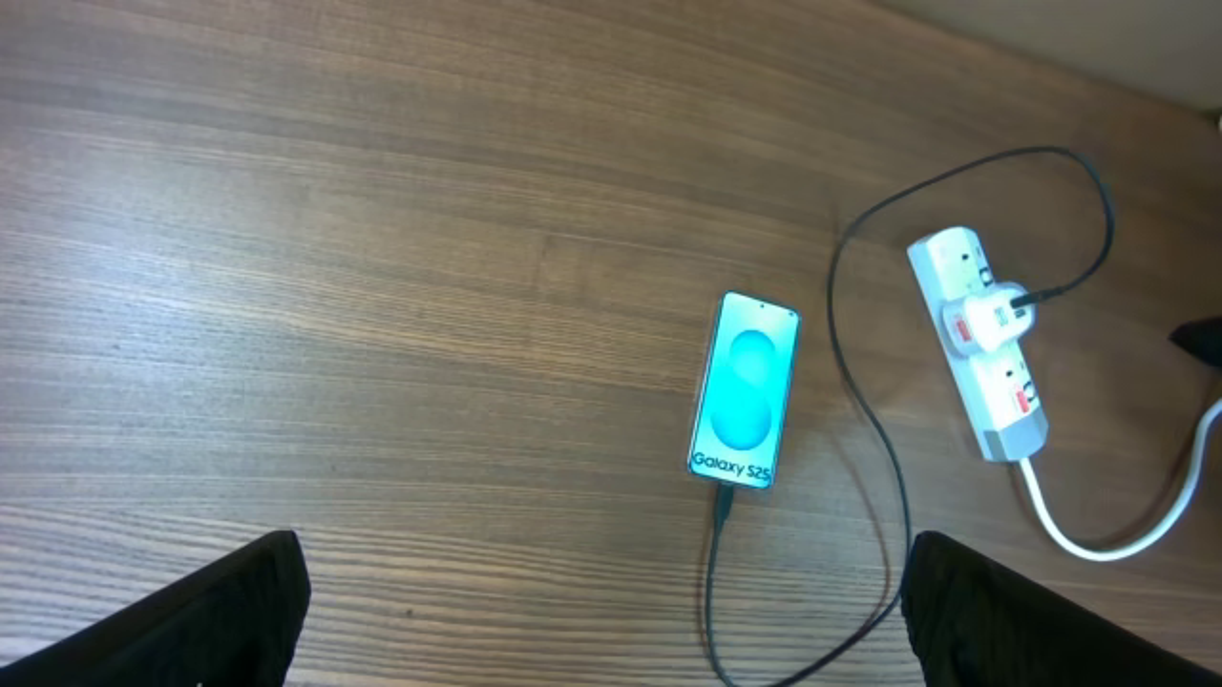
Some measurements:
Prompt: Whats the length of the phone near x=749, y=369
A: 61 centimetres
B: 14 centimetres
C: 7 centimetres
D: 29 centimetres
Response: B: 14 centimetres

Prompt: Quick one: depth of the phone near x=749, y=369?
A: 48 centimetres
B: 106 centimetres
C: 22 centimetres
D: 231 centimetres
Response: A: 48 centimetres

